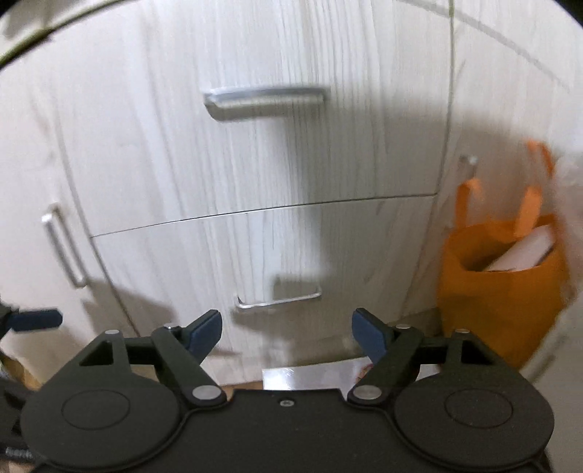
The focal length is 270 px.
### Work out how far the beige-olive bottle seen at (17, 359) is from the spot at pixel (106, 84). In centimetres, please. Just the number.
beige-olive bottle not visible

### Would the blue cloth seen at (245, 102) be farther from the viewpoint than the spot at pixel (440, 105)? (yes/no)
not in frame

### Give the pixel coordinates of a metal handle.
(278, 301)

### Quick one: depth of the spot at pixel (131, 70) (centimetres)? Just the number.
18.7

